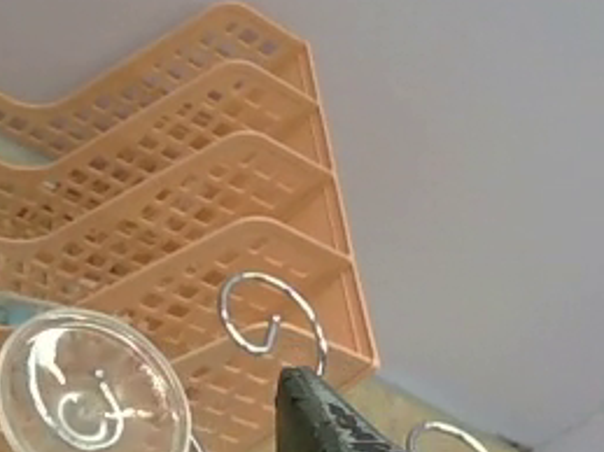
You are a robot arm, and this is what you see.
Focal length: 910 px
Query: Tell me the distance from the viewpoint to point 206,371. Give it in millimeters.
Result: 515 millimeters
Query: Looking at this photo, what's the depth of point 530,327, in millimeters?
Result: 1029 millimeters
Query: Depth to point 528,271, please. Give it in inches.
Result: 38.1 inches
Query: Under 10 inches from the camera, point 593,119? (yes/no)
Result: no
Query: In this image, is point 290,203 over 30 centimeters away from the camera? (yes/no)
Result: yes
